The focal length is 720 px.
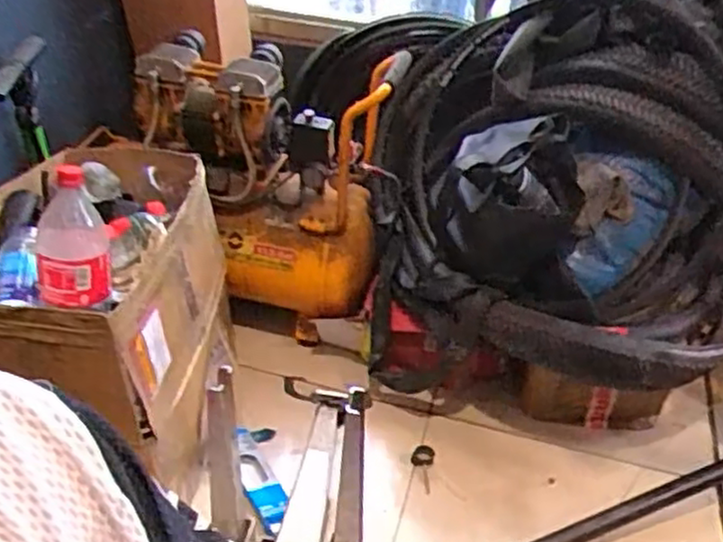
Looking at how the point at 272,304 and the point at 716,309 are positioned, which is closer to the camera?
the point at 716,309

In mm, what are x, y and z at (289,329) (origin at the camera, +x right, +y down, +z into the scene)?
(-155, 127, 1571)

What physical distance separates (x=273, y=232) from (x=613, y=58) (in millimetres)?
713

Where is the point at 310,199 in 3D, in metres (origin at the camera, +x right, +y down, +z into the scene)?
(-0.100, -0.141, 1.429)

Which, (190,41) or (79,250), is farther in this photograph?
(190,41)

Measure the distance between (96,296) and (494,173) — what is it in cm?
66.6

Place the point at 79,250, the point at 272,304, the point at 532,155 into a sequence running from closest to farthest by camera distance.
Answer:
the point at 79,250 < the point at 532,155 < the point at 272,304

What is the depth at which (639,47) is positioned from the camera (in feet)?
4.09

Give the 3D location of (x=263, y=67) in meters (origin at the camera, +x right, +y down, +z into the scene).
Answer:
(-0.179, -0.373, 1.341)

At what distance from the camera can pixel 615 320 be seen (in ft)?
4.15

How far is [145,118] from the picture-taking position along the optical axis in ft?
4.57

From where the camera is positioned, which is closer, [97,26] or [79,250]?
[79,250]

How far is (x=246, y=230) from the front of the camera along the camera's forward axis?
144.2cm

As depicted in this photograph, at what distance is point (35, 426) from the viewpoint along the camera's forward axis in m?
0.27

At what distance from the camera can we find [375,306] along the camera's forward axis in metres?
1.45

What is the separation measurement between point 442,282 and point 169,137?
592 mm

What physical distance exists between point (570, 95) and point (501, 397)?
0.61 metres

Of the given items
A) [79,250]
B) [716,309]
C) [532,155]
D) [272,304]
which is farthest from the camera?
[272,304]

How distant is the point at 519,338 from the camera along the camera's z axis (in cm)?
126.0

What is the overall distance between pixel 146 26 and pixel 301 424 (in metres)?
0.92

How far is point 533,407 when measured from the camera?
1454 millimetres

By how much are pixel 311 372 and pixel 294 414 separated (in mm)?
95

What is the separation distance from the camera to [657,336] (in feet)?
4.10
